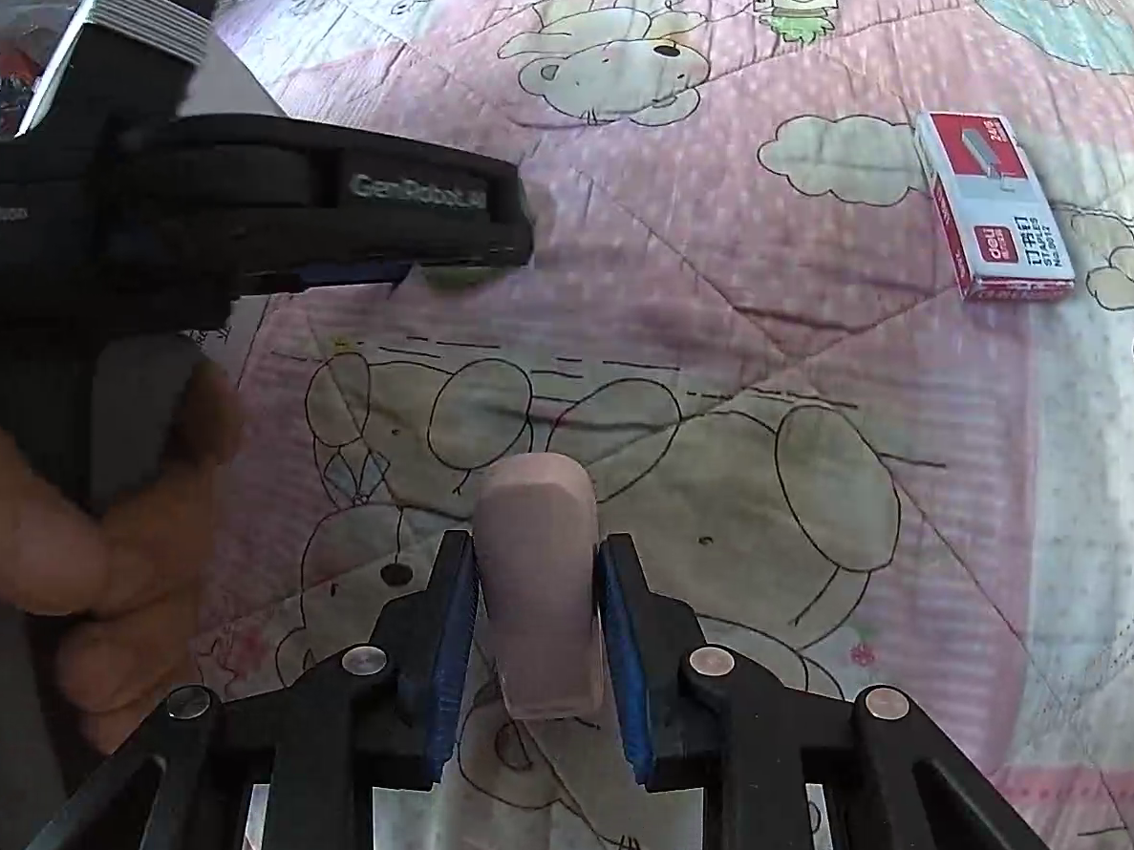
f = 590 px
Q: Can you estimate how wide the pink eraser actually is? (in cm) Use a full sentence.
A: In reality, the pink eraser is 2.2 cm wide.
